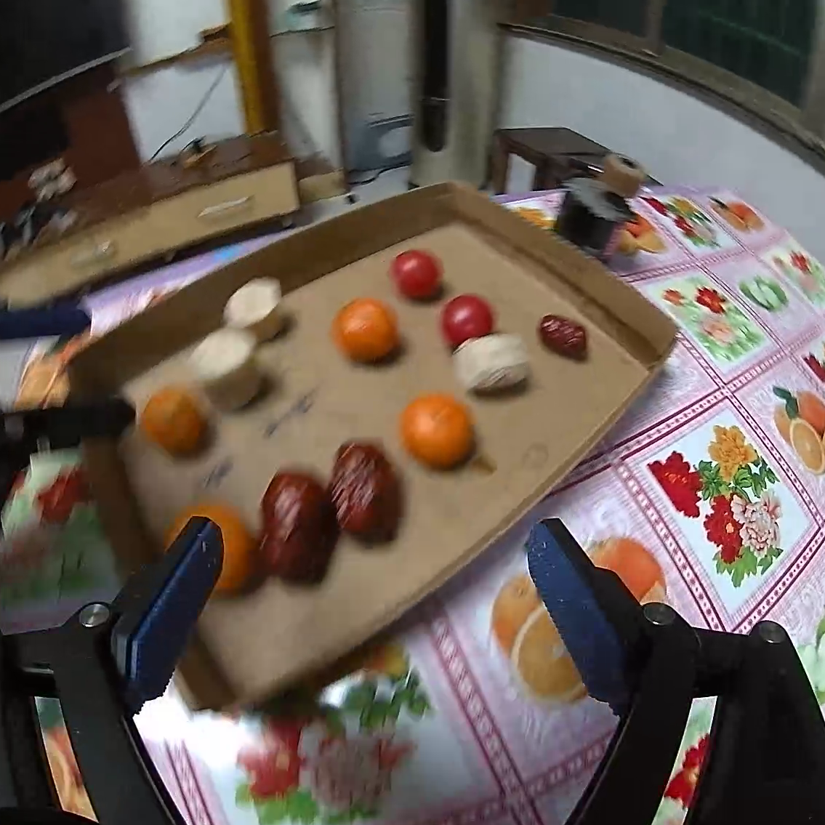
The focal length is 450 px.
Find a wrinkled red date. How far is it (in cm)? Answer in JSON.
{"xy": [363, 483], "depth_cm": 18.0}
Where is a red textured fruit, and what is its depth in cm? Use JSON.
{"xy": [468, 316], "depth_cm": 23.5}
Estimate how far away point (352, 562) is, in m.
0.182
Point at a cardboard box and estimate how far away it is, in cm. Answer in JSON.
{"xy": [254, 644], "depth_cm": 16.1}
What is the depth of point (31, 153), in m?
1.300
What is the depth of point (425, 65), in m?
1.414
